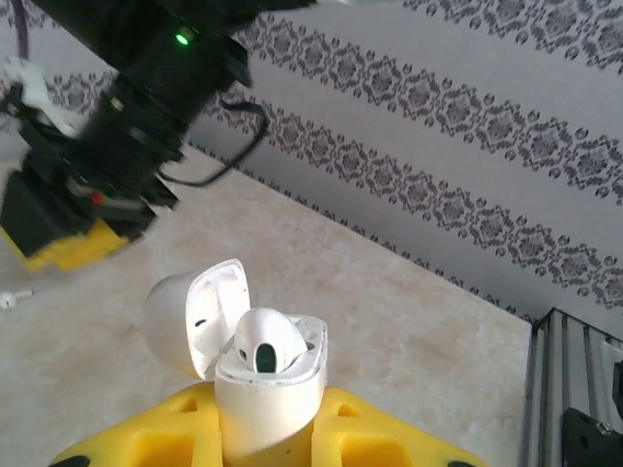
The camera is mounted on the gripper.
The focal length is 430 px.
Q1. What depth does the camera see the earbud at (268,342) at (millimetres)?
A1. 78 millimetres

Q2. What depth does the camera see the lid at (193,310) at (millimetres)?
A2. 80 millimetres

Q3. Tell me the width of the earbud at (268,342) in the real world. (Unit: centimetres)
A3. 1.2 centimetres

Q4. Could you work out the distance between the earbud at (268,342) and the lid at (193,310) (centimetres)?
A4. 1.5 centimetres

